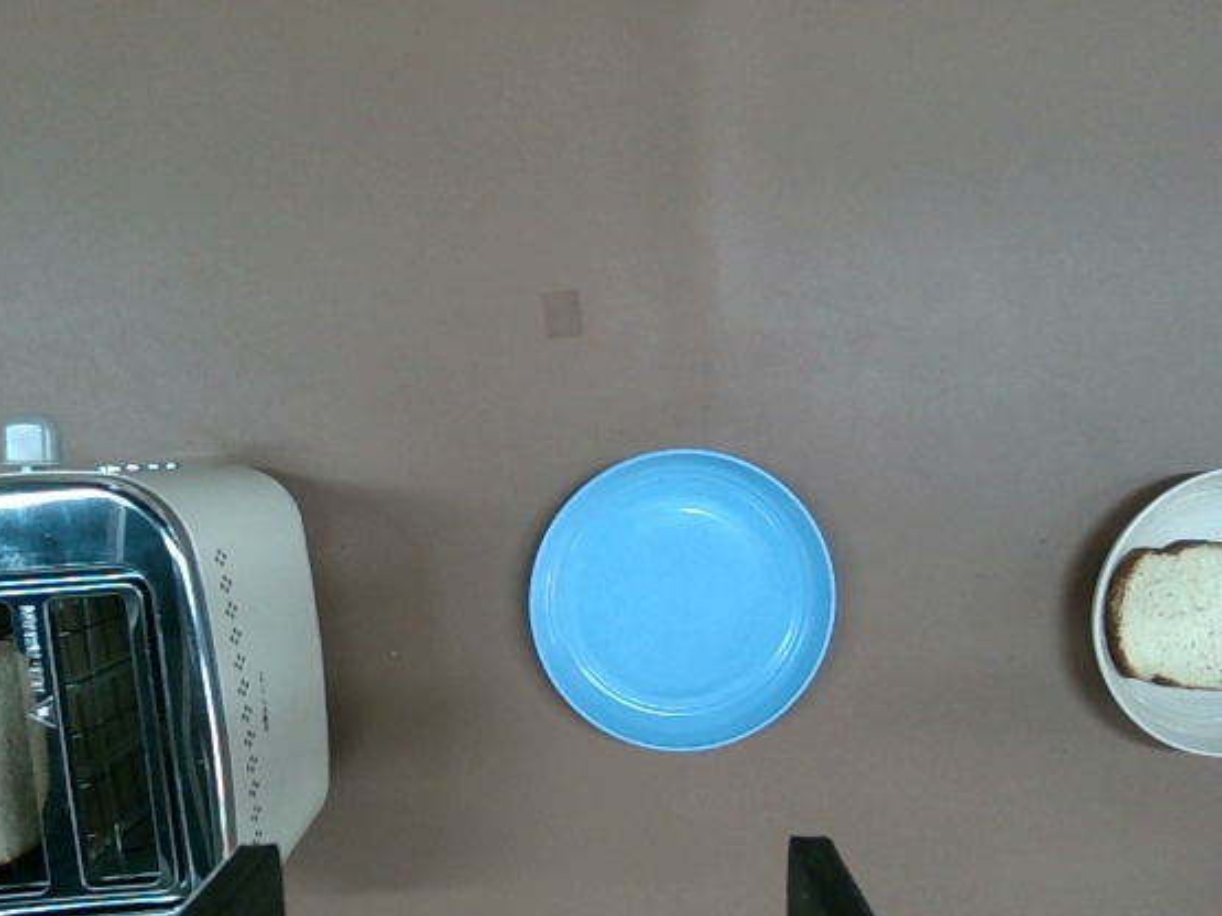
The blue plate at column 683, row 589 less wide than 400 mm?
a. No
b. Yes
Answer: b.
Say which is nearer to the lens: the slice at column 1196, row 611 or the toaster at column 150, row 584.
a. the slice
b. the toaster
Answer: b.
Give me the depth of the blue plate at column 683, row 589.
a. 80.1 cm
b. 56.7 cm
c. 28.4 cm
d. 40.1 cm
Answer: b.
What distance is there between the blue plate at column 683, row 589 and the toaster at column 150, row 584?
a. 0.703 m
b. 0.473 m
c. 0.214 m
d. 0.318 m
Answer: d.
